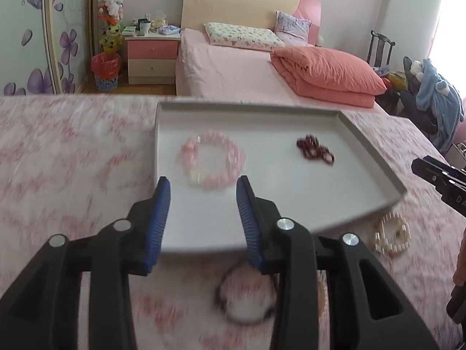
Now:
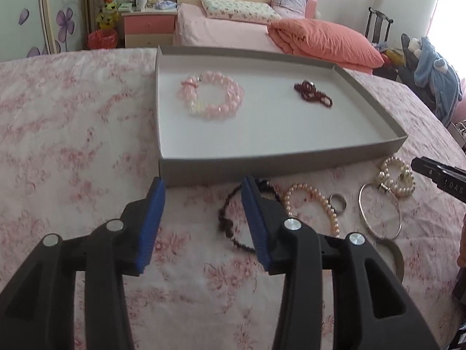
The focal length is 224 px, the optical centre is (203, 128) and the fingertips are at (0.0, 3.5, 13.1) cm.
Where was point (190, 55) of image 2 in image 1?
[190, 111]
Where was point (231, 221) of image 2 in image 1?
[225, 297]
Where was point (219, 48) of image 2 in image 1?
[219, 103]
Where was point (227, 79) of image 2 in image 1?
[228, 140]
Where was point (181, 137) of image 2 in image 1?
[180, 211]
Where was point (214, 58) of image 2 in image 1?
[215, 113]
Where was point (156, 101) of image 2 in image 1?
[156, 167]
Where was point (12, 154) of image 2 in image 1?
[13, 213]
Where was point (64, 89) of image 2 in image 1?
[62, 143]
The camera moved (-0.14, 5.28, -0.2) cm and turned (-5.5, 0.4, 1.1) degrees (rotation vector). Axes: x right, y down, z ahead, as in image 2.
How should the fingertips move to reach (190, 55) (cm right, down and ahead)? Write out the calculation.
In image 1: (190, 111)
Lens distortion: too large to triangulate
Depth ≈ 31.8 cm
Right of the camera ≈ -2.0 cm
Down from the camera ≈ -10.7 cm
Offset = (right, down, depth) - fingertips = (-2.0, -10.7, 31.8) - (0.0, 3.5, 13.1) = (-2.0, -14.2, 18.7) cm
Would closing now pinch that exact spot? no
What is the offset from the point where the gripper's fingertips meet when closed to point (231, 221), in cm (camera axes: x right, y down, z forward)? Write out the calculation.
In image 1: (225, 297)
Lens distortion: too large to triangulate
Depth ≈ 15.5 cm
Right of the camera ≈ 2.0 cm
Down from the camera ≈ 6.8 cm
Offset = (right, down, depth) - fingertips = (2.0, 6.8, 15.5) - (0.0, 3.5, 13.1) = (2.0, 3.3, 2.4) cm
Would closing now pinch that exact spot? no
